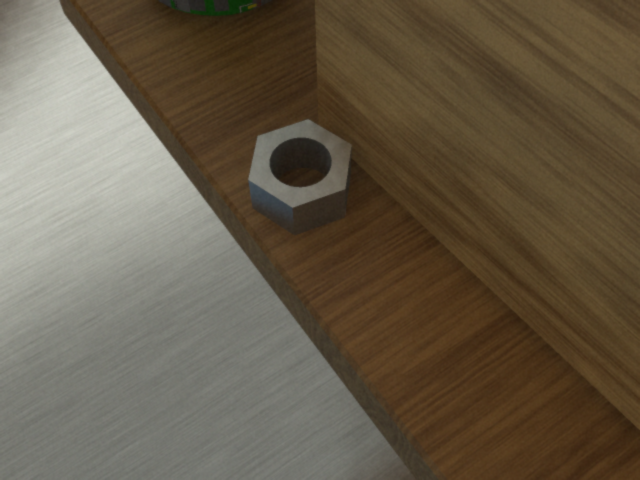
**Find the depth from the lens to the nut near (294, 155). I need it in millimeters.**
The depth is 353mm.

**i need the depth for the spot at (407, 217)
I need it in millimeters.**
I'd estimate 347mm.

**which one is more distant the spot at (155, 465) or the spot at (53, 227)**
Looks like the spot at (53, 227).

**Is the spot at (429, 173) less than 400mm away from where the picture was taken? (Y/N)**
Y

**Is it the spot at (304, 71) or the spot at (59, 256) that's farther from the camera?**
The spot at (59, 256) sits farther back.

